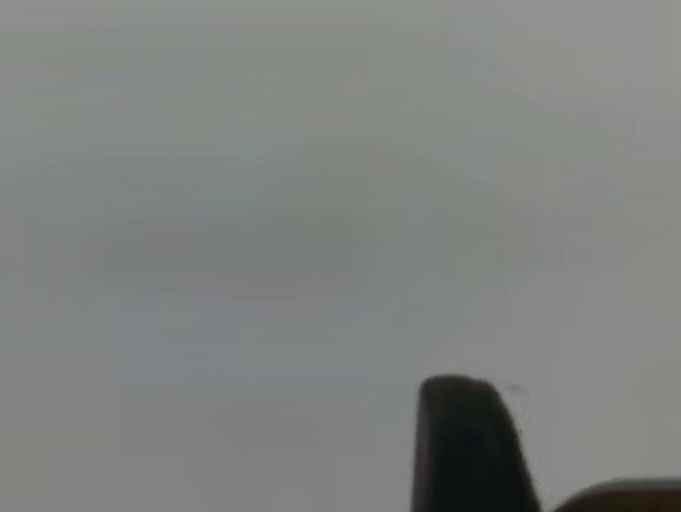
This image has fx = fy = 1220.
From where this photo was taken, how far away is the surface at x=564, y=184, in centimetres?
Approx. 52.8 centimetres.
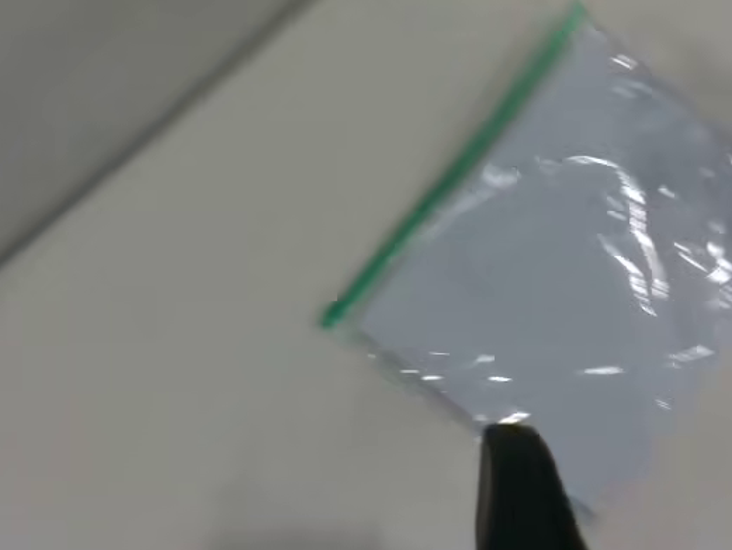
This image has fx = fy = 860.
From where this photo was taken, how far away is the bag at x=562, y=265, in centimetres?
Approx. 59.7 centimetres.
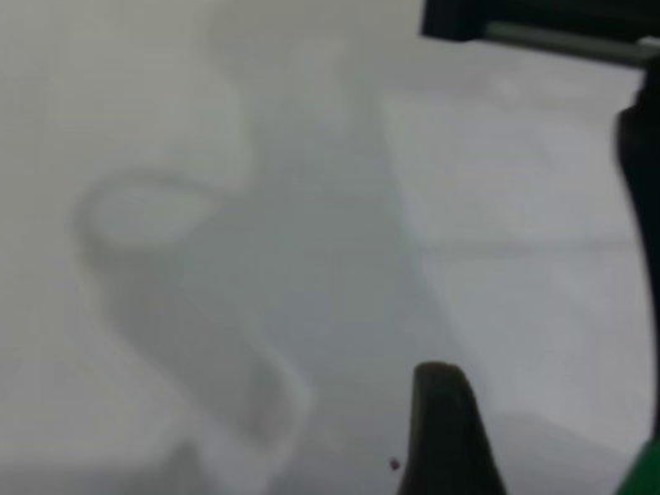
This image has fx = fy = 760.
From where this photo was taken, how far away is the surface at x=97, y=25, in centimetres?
Approx. 29.7 centimetres.
